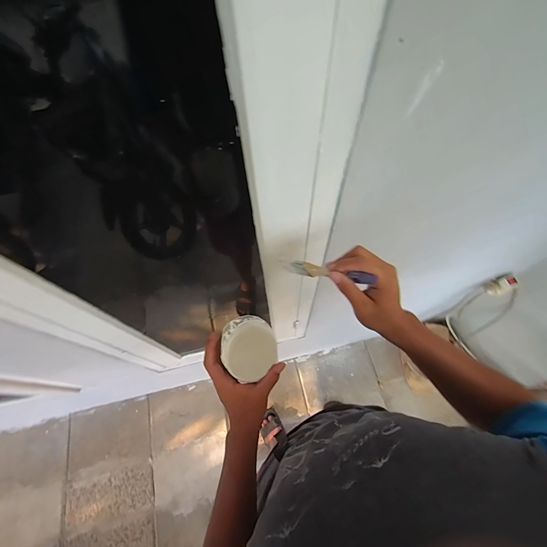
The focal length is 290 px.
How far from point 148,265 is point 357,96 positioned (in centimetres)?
176.6

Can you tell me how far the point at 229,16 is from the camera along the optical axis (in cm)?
22.2

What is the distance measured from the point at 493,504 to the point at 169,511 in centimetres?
165.2

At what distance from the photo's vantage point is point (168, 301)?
1.85 metres

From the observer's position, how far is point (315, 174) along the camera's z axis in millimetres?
389

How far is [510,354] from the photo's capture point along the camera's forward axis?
1.26 meters

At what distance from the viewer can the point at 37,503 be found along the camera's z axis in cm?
142.5

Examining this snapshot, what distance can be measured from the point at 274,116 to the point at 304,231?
0.24 m

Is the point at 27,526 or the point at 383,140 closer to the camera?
the point at 383,140

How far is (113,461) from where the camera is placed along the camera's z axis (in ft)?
4.87

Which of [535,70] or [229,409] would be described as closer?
[535,70]

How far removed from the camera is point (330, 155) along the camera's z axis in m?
0.36

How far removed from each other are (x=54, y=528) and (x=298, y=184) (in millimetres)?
1943

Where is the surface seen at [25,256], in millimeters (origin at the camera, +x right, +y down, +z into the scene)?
(-1597, -110, 1887)

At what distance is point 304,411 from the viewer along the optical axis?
1546mm

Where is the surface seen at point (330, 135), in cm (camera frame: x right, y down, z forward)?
(6.6, -15.9, 33.7)

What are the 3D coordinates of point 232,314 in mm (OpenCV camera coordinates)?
(-243, 243, 1741)

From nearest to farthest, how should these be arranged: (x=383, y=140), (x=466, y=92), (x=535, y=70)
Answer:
(x=535, y=70) < (x=466, y=92) < (x=383, y=140)

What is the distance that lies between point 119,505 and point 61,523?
0.884ft

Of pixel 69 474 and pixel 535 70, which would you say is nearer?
pixel 535 70

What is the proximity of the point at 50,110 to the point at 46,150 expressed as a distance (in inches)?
40.95

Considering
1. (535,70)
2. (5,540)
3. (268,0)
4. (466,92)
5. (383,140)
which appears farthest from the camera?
(5,540)

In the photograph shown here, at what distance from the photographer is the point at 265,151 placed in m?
0.34
